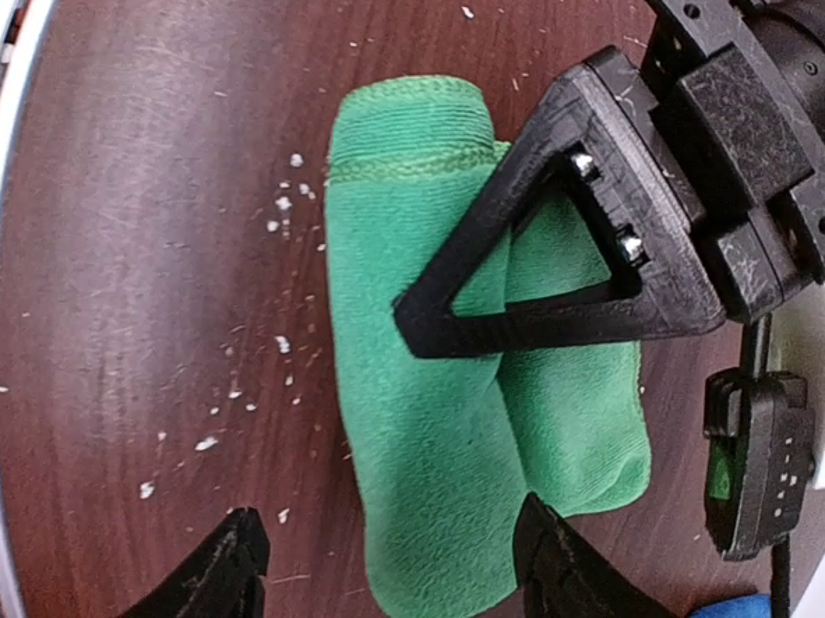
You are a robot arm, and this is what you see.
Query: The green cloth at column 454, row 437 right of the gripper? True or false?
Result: true
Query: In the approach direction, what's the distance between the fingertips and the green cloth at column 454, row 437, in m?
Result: 0.034 metres
